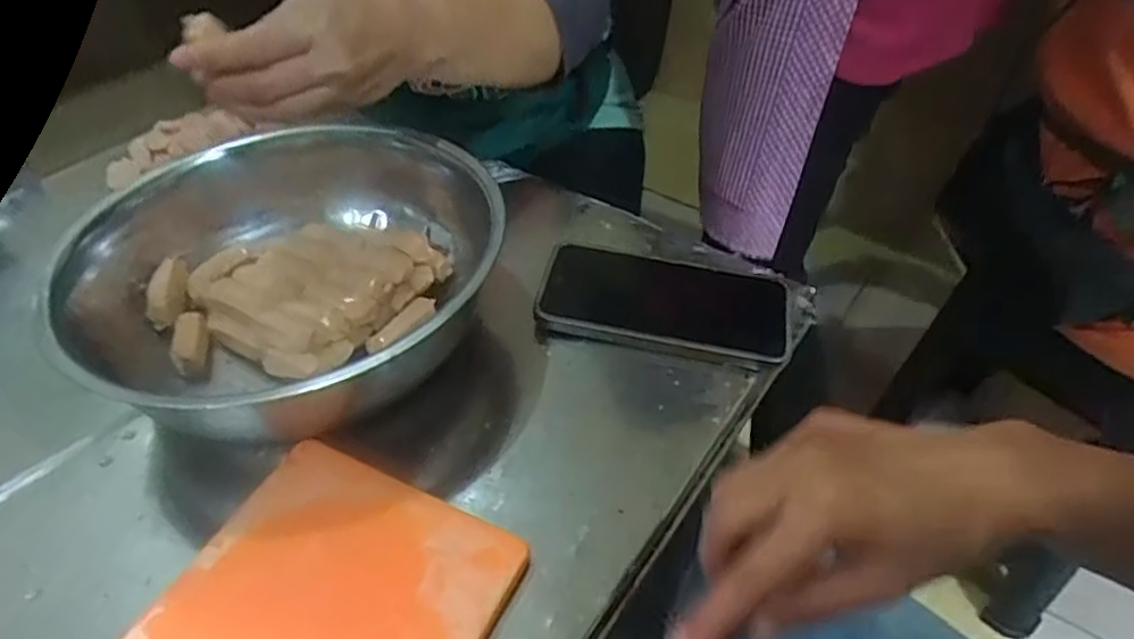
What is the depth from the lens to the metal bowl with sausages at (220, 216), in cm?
44.4
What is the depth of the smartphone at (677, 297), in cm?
48.3
